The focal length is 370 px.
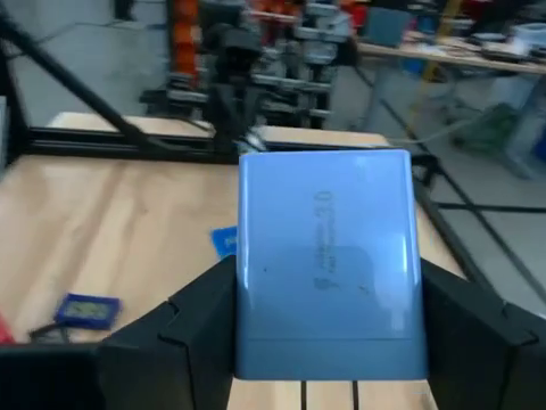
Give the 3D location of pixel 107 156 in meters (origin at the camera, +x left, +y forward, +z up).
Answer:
(0.300, 0.680, 0.088)

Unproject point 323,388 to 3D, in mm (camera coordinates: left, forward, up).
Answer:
(-53, 379, -191)

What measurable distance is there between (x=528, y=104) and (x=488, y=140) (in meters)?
0.33

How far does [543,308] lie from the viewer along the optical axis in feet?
5.13

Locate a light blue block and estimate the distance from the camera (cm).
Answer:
(327,262), 8.1 cm

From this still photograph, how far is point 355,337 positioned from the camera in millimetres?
77

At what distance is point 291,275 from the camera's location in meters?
0.08

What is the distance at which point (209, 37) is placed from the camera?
1.704ft

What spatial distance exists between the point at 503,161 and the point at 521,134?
0.25 metres

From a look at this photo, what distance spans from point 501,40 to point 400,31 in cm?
108.7

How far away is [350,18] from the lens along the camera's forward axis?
196.0 centimetres

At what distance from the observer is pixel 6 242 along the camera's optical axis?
0.50 m

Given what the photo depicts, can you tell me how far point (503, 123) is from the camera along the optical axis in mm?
2560

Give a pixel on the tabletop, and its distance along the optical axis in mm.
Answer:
(91, 216), 552 mm

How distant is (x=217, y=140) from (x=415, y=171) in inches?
15.58

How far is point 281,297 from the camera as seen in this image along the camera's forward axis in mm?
79

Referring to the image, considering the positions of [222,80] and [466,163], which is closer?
[222,80]

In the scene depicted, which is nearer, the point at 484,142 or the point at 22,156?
the point at 22,156

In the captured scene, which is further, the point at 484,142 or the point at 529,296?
the point at 484,142
